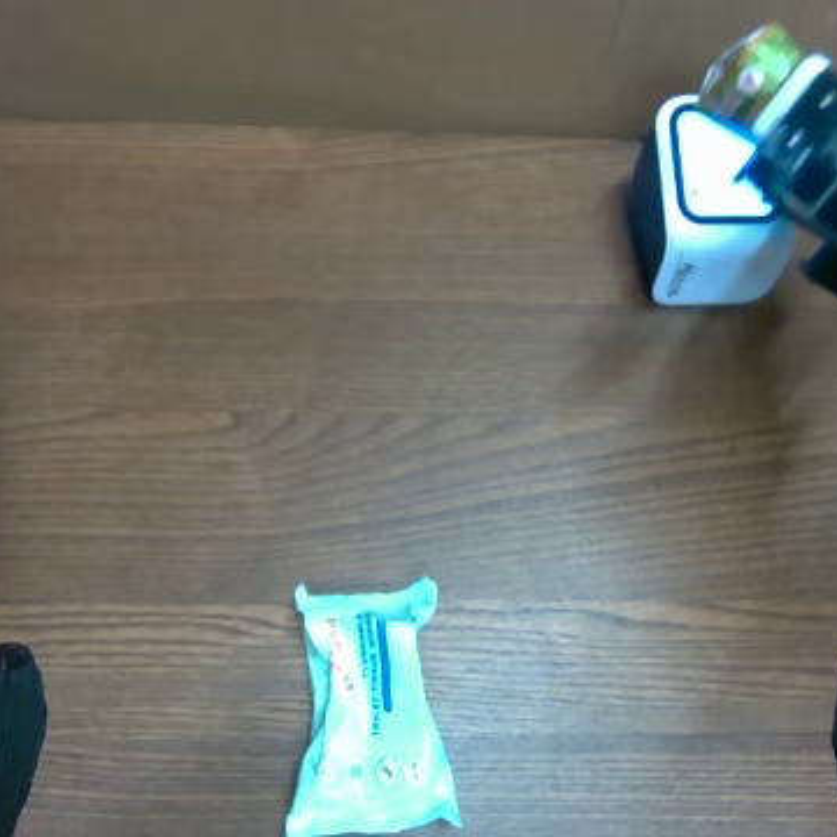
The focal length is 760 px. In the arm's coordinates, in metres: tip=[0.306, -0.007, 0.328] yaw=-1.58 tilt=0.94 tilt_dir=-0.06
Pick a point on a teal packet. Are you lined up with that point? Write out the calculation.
Teal packet: pixel (373, 789)
Going straight down, the gripper lands at: (373, 780)
Offset right in the image ≈ 0.000 m
Offset up in the image ≈ -0.004 m
Image right, in the arm's axes = (cos(yaw), sin(yaw)) = (cos(-1.58), sin(-1.58)) = (-0.009, -1.000)
Image up, in the arm's axes = (-sin(yaw), cos(yaw)) = (1.000, -0.009)
Move = offset right × image right + offset up × image up = 0.000 × (-0.009, -1.000) + (-0.004) × (1.000, -0.009) = (-0.004, 0.000) m
New position = tip + move = (0.306, -0.007) + (-0.004, 0.000) = (0.302, -0.007) m
Distance to move = √((-0.004)² + 0.000²) = 0.004 m
Lined up (within 0.02 m)? 0.004 < 0.02, so yes
